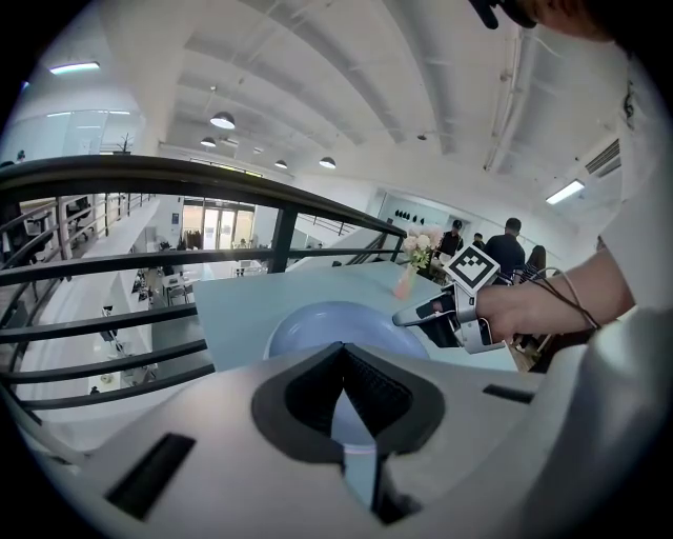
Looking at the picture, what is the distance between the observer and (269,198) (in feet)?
1.384

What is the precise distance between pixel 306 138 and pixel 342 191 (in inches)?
91.48

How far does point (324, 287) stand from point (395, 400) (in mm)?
430

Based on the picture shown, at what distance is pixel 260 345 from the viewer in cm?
22.3

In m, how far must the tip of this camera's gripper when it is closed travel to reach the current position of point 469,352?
0.217

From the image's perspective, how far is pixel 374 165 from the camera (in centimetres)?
462.1

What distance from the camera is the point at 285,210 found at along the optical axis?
1.603ft

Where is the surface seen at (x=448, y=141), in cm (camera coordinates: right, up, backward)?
(265.7, 303.4, -281.6)

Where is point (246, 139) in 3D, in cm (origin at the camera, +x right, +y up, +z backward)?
(-319.6, 435.4, -413.6)

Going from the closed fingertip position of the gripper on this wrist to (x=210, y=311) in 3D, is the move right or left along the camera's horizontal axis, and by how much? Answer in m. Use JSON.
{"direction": "left", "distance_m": 0.248}

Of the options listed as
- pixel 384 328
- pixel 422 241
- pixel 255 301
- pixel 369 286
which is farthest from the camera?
pixel 369 286

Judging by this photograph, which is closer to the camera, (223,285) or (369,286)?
(223,285)

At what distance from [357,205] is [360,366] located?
5718mm

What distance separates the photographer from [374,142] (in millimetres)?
4384

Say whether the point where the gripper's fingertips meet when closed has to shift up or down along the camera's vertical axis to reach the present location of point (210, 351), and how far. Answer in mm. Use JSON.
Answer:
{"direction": "down", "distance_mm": 70}

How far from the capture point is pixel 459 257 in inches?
8.88

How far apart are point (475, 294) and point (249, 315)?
385 mm

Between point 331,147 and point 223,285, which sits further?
point 331,147

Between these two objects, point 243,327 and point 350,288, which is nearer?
point 243,327

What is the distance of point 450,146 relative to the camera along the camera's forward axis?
2.964 m

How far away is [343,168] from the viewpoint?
525.4 cm

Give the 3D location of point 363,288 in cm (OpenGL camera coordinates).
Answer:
(8.6, -8.3, -56.3)

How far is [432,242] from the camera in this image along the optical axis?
432 millimetres

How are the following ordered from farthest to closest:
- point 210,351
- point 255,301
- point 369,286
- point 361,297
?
point 369,286 → point 361,297 → point 255,301 → point 210,351

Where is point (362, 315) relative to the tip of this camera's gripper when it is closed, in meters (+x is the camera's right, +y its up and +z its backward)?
(0.035, -0.041, -0.182)

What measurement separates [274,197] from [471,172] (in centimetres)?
505.2

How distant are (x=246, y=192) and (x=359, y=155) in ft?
18.991
